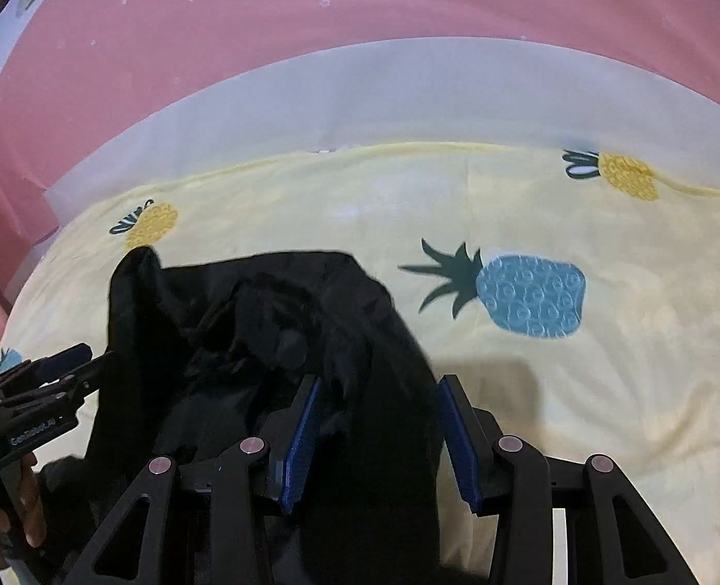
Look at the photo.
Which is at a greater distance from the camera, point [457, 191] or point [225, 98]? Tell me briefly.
Point [225, 98], it's more distant.
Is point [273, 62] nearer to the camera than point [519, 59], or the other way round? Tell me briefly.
Going with point [519, 59].
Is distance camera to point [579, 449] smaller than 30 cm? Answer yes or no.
Yes
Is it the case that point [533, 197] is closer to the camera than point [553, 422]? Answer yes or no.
No
